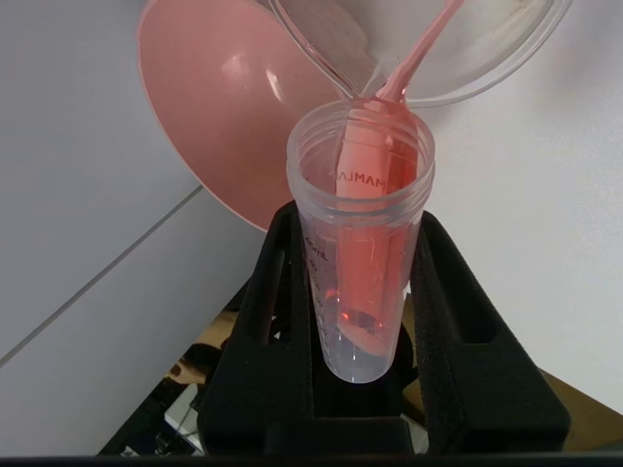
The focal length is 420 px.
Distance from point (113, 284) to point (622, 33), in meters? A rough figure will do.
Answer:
Close to 0.42 m.
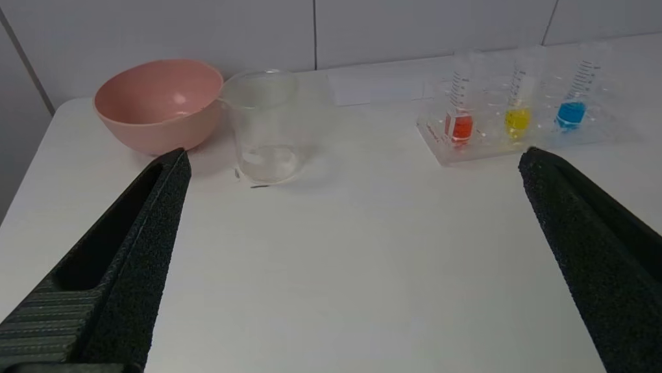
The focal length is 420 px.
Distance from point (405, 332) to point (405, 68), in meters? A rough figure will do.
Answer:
Close to 0.41 m.
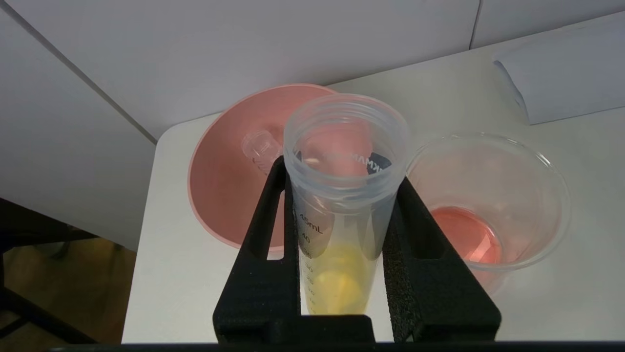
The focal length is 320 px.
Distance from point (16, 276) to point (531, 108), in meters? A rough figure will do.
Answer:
Close to 1.79 m.
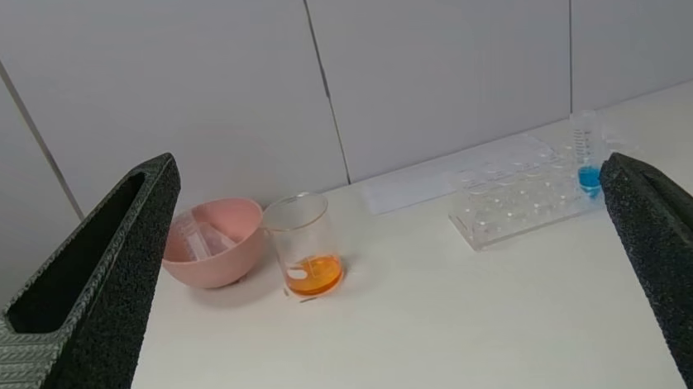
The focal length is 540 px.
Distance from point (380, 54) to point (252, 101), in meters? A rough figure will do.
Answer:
Close to 0.20 m.
